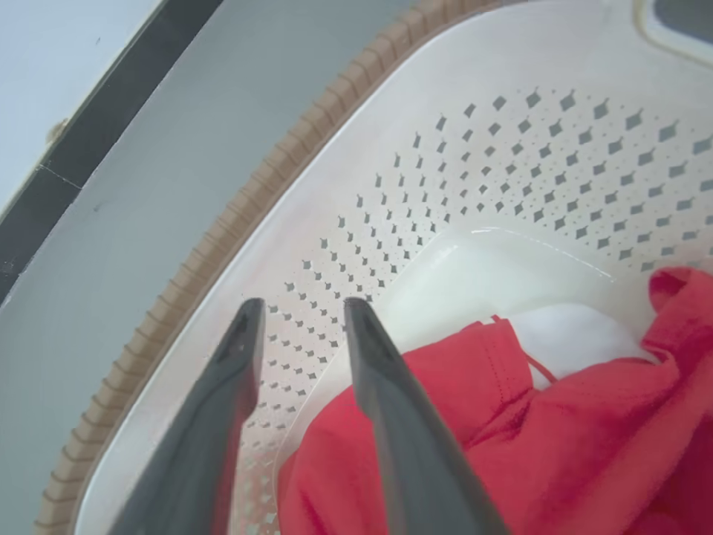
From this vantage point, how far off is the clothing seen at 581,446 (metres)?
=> The clothing seen at 581,446 sits about 0.167 metres away.
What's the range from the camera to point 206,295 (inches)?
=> Roughly 4.6 inches.
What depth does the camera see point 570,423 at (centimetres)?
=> Point 570,423 sits about 17.1 centimetres away.
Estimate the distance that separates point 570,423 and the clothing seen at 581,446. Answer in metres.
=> Estimated: 0.010 metres.
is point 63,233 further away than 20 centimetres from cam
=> yes
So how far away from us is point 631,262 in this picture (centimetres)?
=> It's 19.6 centimetres away.
